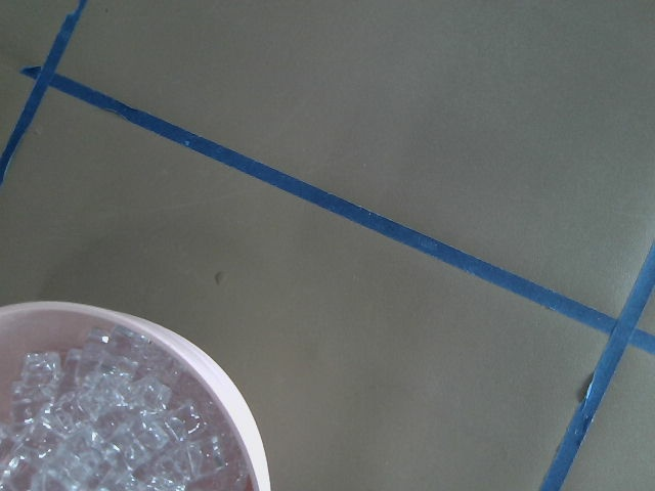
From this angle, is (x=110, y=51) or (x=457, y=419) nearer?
(x=457, y=419)

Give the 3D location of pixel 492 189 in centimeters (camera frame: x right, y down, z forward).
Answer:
(9.9, -3.3, 28.6)

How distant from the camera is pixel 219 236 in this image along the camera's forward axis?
30.3 cm

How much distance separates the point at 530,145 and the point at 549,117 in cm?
2.0

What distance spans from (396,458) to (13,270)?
27.9 centimetres

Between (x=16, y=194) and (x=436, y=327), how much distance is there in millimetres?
292

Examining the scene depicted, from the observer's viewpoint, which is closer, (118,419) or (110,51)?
(118,419)

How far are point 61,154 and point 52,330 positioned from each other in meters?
0.127

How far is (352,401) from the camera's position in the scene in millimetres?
289

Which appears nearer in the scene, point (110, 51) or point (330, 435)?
point (330, 435)

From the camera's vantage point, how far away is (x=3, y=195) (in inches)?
12.67

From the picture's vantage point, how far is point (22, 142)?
322 millimetres

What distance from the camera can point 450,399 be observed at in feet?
0.927

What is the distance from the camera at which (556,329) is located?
0.278m

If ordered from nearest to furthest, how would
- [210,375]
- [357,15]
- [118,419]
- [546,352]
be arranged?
[210,375] → [118,419] → [546,352] → [357,15]

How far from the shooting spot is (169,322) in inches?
11.97

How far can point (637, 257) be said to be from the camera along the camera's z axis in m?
0.275

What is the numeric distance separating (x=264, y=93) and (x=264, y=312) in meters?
0.140

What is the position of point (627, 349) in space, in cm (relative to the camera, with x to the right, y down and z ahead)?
(17.3, 6.1, 27.3)

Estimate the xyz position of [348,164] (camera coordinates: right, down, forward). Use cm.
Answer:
(1.2, -5.0, 29.7)

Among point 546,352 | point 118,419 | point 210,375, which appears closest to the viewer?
point 210,375

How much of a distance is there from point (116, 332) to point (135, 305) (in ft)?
0.162

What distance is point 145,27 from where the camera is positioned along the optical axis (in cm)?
31.7
